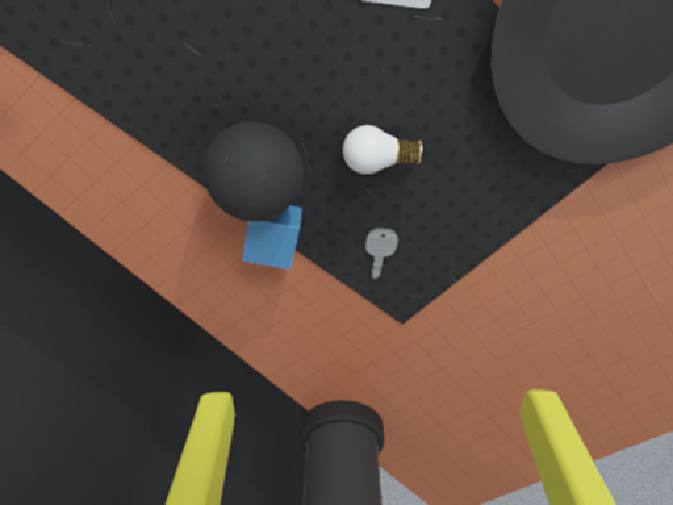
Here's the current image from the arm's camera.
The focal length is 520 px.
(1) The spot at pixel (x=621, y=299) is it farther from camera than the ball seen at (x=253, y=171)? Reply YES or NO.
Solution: YES
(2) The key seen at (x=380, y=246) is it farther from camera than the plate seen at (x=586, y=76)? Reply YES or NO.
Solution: YES
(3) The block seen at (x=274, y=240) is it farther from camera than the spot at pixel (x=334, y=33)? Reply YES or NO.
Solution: YES
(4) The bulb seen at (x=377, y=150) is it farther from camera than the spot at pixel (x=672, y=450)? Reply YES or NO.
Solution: NO
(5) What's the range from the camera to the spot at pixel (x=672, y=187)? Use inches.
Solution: about 15.7 in
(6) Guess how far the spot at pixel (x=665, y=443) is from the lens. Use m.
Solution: about 1.773 m
